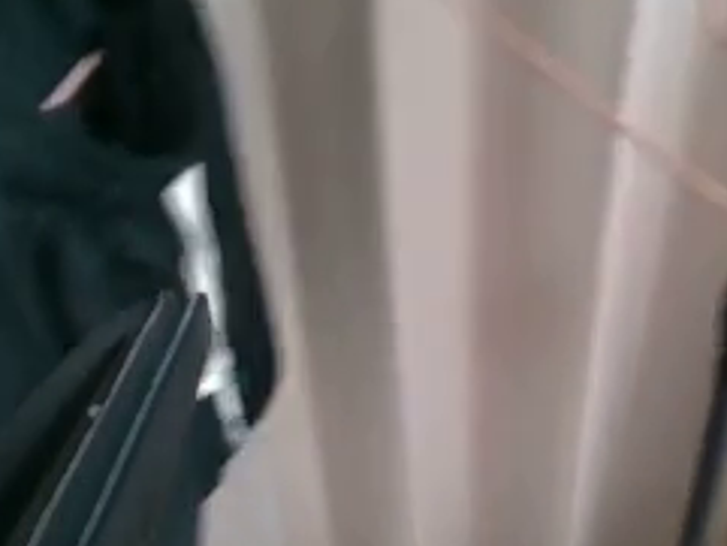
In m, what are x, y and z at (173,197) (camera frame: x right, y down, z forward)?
(-0.087, -0.035, 0.482)

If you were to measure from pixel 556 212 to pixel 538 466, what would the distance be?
1.090ft

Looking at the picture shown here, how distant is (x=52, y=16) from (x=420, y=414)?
0.555 metres

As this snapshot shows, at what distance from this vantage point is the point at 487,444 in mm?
1106

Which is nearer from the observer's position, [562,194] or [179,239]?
[179,239]

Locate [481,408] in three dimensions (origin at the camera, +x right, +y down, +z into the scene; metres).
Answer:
(0.129, 0.148, 1.075)

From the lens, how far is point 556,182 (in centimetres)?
87.7

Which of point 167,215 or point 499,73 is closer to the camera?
point 167,215

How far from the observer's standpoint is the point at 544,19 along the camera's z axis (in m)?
0.800

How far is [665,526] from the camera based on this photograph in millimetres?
1256

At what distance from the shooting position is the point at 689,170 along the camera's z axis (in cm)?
95.7

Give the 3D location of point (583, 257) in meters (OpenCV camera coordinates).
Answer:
(0.203, -0.015, 0.906)

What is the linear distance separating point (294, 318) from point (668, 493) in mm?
583

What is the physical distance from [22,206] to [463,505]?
2.708 ft

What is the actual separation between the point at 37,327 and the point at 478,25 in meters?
0.508

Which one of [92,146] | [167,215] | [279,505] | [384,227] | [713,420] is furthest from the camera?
[279,505]

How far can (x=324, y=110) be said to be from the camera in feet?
2.607

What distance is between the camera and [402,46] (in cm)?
73.6

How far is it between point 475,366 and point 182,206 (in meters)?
0.591

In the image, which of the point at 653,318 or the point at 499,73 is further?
the point at 653,318

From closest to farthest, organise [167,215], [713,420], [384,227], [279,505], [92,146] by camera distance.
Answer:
[92,146], [167,215], [713,420], [384,227], [279,505]

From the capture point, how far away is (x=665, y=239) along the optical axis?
1008 mm

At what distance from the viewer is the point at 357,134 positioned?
2.567 feet
